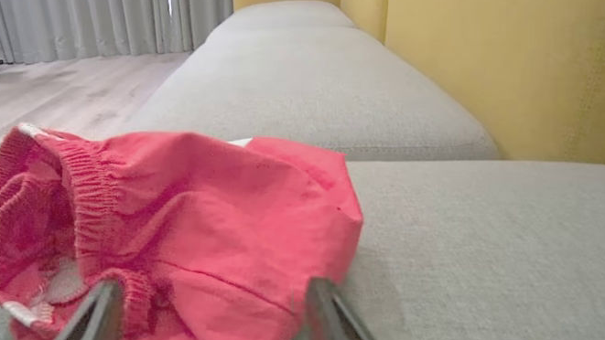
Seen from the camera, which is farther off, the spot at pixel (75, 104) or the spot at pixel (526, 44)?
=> That's the spot at pixel (75, 104).
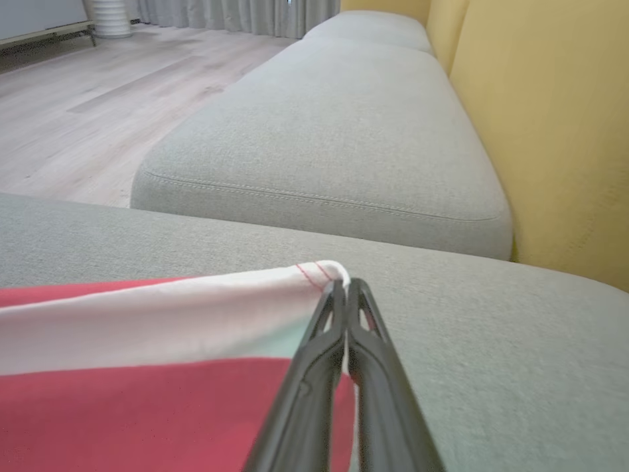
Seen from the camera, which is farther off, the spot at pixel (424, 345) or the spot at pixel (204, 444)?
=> That's the spot at pixel (424, 345).
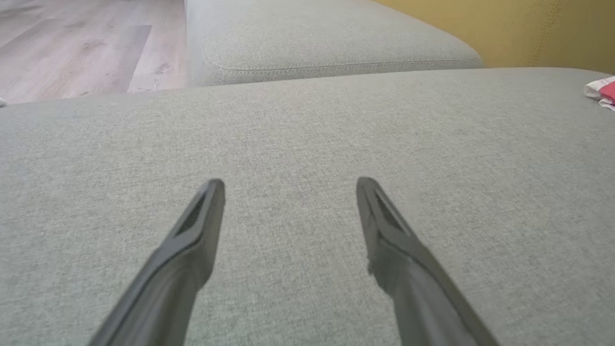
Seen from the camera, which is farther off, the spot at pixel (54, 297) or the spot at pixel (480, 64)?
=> That's the spot at pixel (480, 64).
